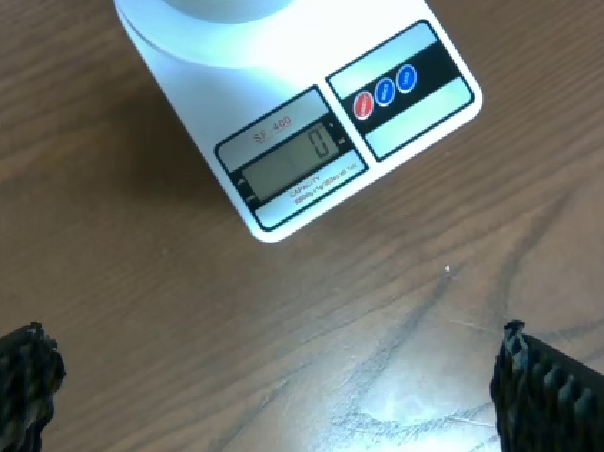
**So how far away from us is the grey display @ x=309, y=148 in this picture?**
approx. 0.255 m

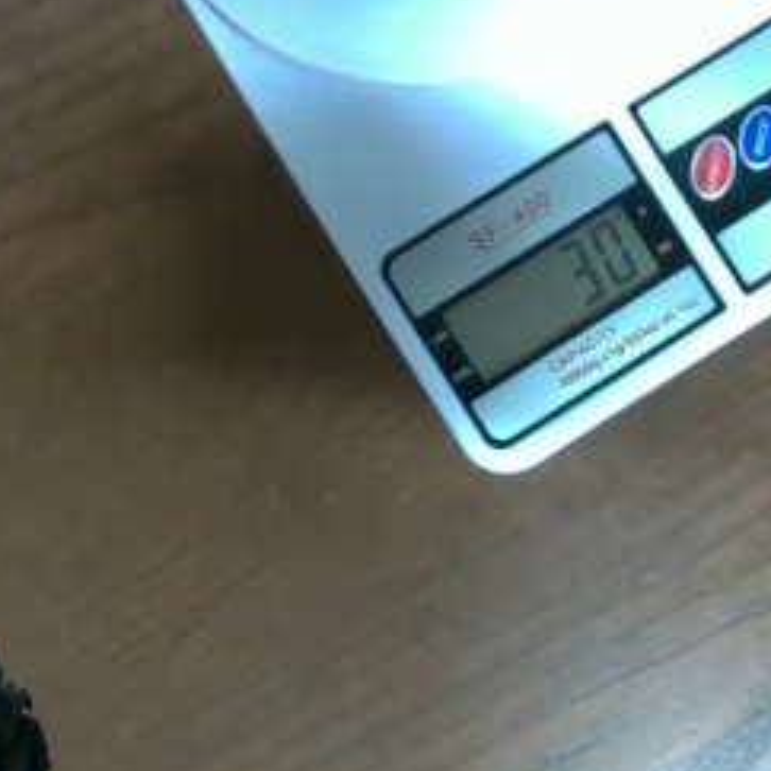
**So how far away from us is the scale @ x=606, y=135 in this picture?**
approx. 0.256 m

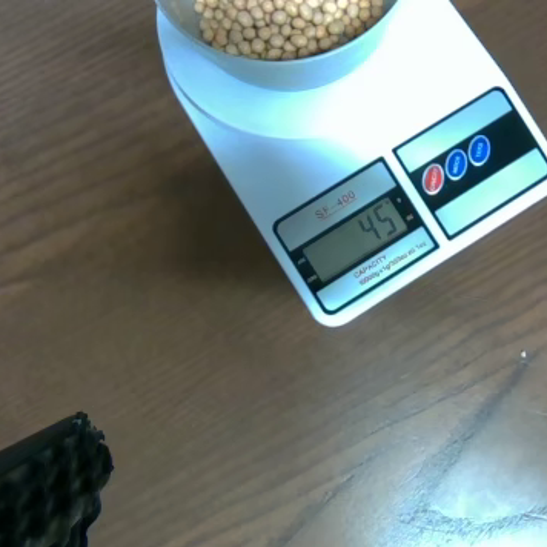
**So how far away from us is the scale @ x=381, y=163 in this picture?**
approx. 0.256 m

